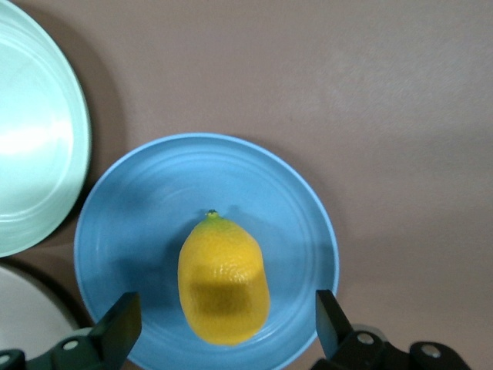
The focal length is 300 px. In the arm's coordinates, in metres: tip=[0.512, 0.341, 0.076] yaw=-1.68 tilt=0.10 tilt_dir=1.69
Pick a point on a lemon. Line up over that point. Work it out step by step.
Lemon: at (223, 279)
Spot straight below the gripper: (231, 284)
Gap right in the picture ≈ -0.005 m
Gap up in the picture ≈ 0.003 m
Picture right, in the arm's axes = (cos(yaw), sin(yaw)) = (cos(-1.68), sin(-1.68)) = (-0.109, -0.994)
Picture up, in the arm's axes = (-sin(yaw), cos(yaw)) = (0.994, -0.109)
Move = gap right × picture right + gap up × picture up = -0.005 × (-0.109, -0.994) + 0.003 × (0.994, -0.109) = (0.004, 0.005) m
New position = tip + move = (0.512, 0.341) + (0.004, 0.005) = (0.516, 0.346) m
Length of the move = √(0.004² + 0.005²) = 0.006 m
Lined up already (within 0.02 m)? 0.006 < 0.02, so yes
